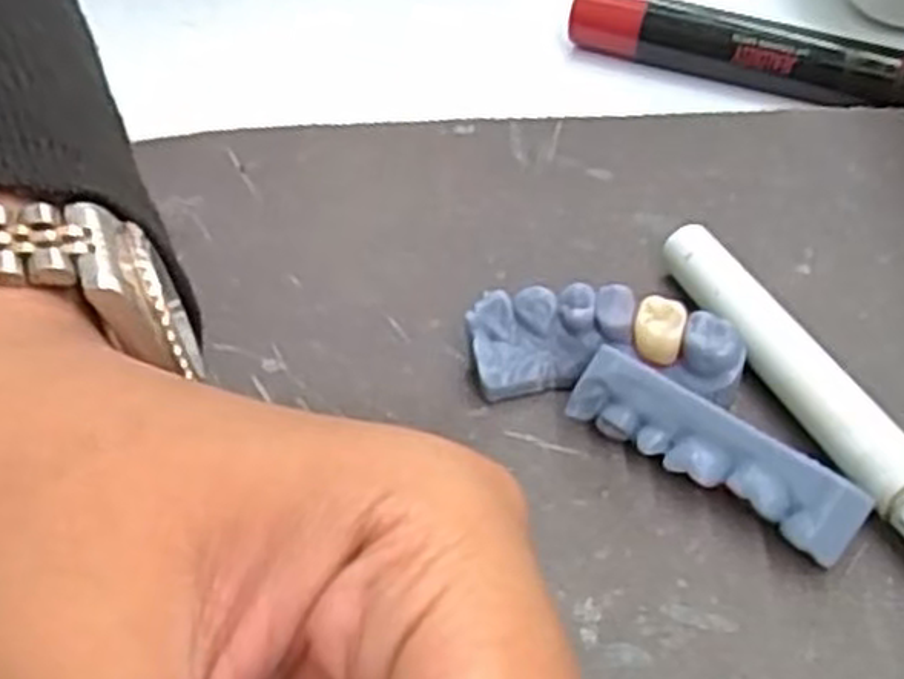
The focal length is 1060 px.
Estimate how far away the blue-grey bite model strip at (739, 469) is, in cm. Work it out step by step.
Edge pixels: (582, 372), (855, 535)
Real span ≈ 5.4 cm
Span in pixels = √((855 - 582)² + (535 - 372)²) = 318 px
Depth = focal length · real span / span in pixels = 1060 · 5.4 / 318 = 18.0 cm
